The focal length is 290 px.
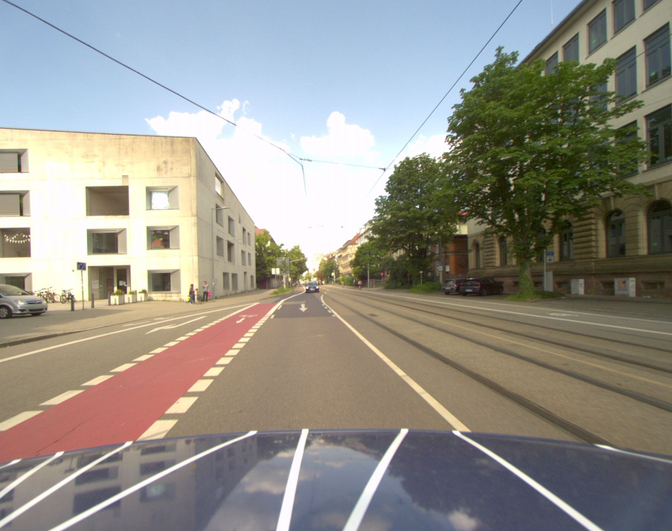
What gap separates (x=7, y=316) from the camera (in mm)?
11254

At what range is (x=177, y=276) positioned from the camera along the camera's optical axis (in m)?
23.2

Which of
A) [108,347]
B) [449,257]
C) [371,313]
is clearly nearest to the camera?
[108,347]

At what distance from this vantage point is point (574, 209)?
1976 centimetres

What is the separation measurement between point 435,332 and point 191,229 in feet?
69.2

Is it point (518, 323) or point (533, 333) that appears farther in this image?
point (518, 323)

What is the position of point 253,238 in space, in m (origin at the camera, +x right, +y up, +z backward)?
(-14.77, 4.70, -50.69)

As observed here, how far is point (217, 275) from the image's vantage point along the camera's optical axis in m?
28.1

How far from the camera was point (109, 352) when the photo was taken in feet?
22.6

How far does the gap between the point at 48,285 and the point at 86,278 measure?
127 inches

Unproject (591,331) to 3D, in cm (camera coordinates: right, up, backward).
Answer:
(729, -194, -925)

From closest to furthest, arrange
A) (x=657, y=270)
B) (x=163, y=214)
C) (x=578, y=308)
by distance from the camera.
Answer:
1. (x=578, y=308)
2. (x=657, y=270)
3. (x=163, y=214)

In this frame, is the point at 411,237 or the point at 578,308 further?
the point at 411,237

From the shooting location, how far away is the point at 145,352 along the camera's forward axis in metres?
6.73

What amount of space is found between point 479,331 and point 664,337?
164 inches

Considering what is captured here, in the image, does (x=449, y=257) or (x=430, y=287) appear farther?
(x=449, y=257)

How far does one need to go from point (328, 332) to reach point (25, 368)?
7427mm

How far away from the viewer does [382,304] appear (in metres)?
18.6

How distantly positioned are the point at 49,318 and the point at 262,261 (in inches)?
1760

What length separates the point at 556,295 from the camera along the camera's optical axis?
66.8ft

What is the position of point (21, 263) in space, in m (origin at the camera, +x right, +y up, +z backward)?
(-25.83, 0.26, -21.47)

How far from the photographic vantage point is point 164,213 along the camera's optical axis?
75.4ft

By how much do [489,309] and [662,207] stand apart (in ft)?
41.1
